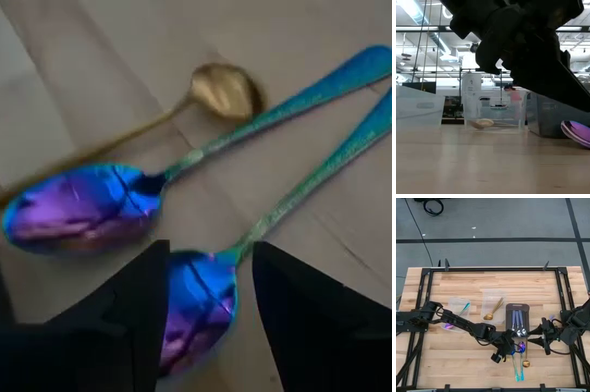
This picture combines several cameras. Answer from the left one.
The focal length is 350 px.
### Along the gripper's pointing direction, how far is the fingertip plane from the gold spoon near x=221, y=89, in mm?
Around 87 mm forward.

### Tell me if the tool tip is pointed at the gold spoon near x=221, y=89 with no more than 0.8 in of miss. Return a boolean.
False

